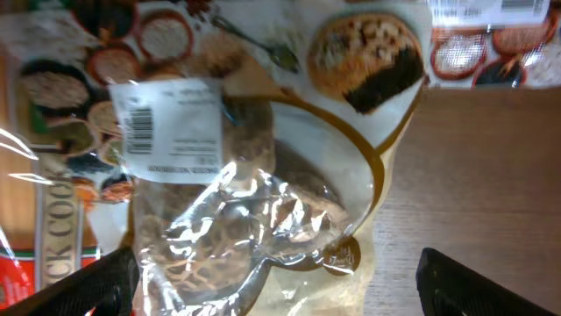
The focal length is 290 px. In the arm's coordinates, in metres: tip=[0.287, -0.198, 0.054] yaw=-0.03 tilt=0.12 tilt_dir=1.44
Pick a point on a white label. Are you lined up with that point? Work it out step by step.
White label: pixel (168, 111)
Spot straight below the gripper: (277, 214)
Gap right in the picture ≈ -0.042 m
Gap up in the picture ≈ 0.045 m
Picture right, in the arm's axes = (cos(yaw), sin(yaw)) = (cos(-0.03), sin(-0.03)) = (1.000, -0.030)
Picture up, in the arm's axes = (-sin(yaw), cos(yaw)) = (0.030, 1.000)
Move = gap right · picture right + gap up · picture up = -0.042 · (1.000, -0.030) + 0.045 · (0.030, 1.000) = (-0.041, 0.046) m
New position = tip + move = (0.287, -0.198) + (-0.041, 0.046) = (0.246, -0.152) m
Length of the move = √((-0.041)² + 0.046²) = 0.062 m
Lined up (within 0.02 m)? 0.062 ≥ 0.02, so no
